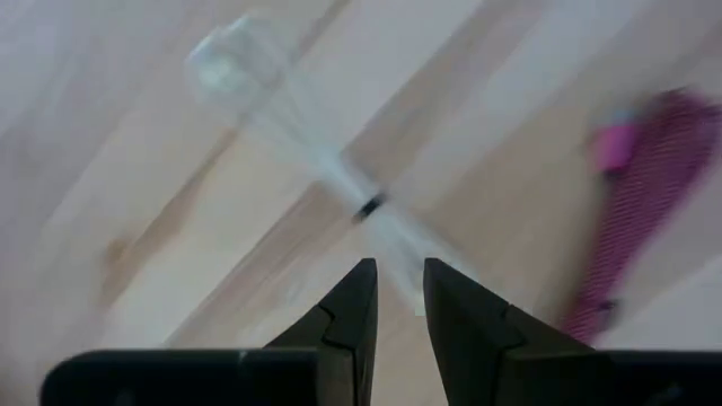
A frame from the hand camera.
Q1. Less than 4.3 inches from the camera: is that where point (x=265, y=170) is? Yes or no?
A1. No.

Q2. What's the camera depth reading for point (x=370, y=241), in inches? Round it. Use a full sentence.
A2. The camera sees point (x=370, y=241) at a depth of 7 inches.

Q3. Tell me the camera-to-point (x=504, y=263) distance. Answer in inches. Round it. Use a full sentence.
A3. Seen from the camera, point (x=504, y=263) lies at a depth of 6 inches.

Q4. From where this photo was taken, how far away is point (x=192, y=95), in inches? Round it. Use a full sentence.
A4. The camera sees point (x=192, y=95) at a depth of 7 inches.

